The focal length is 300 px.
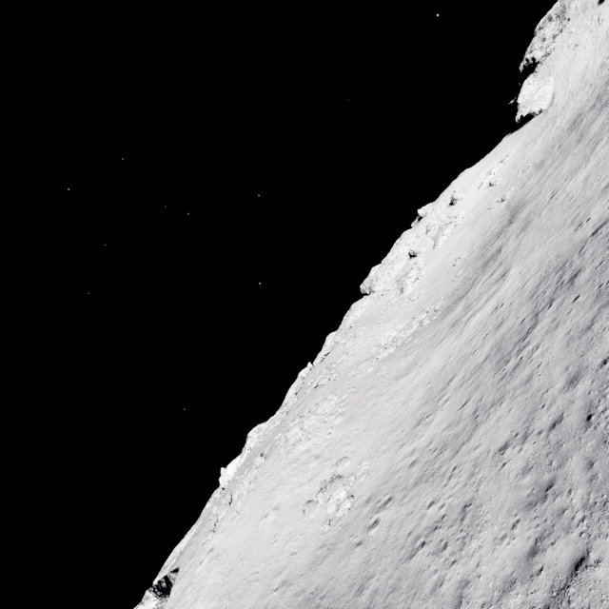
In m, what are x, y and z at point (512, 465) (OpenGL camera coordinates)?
(6.50, -5.04, -9.52)

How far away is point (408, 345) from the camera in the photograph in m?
30.6

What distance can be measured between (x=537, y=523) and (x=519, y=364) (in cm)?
739

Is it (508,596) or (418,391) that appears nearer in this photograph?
(508,596)

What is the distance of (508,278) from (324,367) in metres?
27.7

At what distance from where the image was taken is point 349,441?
2311 cm

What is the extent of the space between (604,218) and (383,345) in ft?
76.3

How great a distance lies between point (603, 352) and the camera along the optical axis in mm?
9508

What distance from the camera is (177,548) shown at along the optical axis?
36594mm

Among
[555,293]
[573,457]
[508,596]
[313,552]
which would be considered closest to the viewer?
[508,596]

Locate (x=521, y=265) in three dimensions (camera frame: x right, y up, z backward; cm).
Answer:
(1590, 289, -2227)

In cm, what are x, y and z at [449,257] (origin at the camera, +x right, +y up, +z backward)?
(2506, 814, -5259)

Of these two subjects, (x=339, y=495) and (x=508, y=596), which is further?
(x=339, y=495)

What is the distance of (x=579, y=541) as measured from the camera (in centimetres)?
639

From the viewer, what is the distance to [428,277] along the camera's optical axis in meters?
52.3

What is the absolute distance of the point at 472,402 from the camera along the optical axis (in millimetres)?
14391

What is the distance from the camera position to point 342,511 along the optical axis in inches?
648

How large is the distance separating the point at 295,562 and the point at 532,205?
3968cm

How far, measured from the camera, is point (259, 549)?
20.5 m

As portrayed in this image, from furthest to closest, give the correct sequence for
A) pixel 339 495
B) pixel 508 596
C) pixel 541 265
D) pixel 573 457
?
pixel 541 265
pixel 339 495
pixel 573 457
pixel 508 596

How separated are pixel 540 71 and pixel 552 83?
8.85 m

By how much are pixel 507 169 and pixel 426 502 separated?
71209 mm

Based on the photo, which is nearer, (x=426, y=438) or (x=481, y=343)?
(x=426, y=438)
